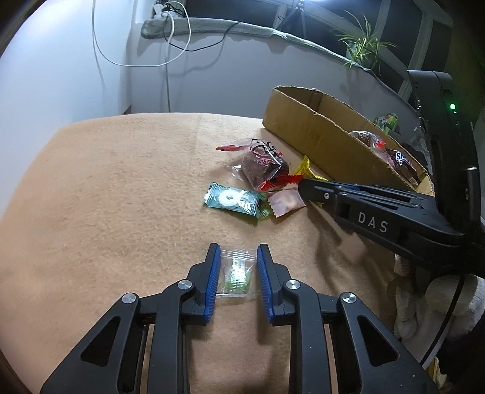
Work out how long the flat packet is. Answer in millimeters. A rough figure will do.

45

What's the 3D distance the table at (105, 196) to the flat packet at (232, 199)? Answer in millimeters. A rough figure will do.

110

Tell me how far into the scene the flat packet sits, measured from the camera. Answer in millimeters. A rough figure will do.

148

What's the camera's distance to the table? Answer in millimeters. A rough figure will do.

131

